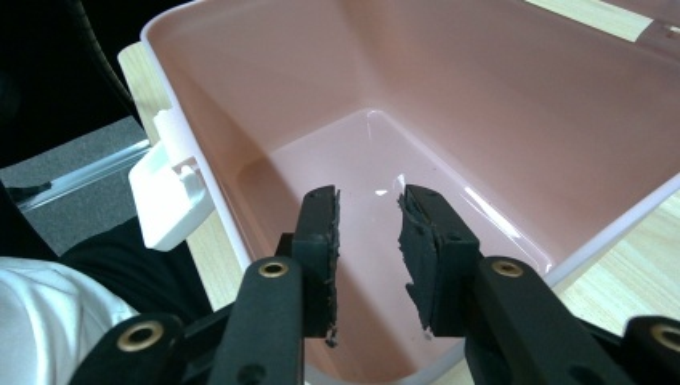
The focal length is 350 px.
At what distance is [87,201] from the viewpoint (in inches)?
45.20

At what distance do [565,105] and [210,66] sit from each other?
19.8cm

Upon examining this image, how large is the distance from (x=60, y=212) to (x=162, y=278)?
1.112 meters

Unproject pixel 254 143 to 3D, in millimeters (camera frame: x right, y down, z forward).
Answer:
(-67, -39, 275)

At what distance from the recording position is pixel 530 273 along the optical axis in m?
0.067

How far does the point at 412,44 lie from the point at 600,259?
181 millimetres

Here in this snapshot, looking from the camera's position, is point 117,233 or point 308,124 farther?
point 117,233

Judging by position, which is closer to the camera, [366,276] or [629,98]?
[629,98]

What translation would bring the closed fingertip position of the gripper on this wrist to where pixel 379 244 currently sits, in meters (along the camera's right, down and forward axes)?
(0.018, 0.026, 0.117)

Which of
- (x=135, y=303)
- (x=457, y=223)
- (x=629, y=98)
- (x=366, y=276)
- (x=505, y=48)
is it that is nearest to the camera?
(x=457, y=223)

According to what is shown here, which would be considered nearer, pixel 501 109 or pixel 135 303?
pixel 501 109

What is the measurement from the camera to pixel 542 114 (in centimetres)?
17.1

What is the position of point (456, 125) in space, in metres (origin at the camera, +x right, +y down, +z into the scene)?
(0.082, -0.047, 0.241)

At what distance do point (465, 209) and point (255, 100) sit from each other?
0.167 m

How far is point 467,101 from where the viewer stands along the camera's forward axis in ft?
0.716

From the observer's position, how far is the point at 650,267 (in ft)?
0.661

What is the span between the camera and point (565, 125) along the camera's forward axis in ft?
0.535

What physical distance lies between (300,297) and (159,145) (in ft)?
0.378

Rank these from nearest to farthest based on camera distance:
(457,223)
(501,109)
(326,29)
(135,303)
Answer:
(457,223)
(501,109)
(326,29)
(135,303)

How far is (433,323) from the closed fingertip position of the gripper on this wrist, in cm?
4.2

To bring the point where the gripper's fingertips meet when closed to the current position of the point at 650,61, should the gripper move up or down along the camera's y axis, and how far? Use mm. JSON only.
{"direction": "up", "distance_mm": 49}

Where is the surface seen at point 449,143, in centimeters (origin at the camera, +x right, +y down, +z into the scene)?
(8.2, -3.7, 25.8)

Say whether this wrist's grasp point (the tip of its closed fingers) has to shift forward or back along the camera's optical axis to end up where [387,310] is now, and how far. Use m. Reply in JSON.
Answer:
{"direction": "forward", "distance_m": 0.089}

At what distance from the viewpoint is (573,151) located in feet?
0.542

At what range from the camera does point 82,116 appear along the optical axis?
3.939 ft

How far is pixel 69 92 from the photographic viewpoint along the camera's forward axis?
1.102 metres

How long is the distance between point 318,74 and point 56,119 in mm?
1303
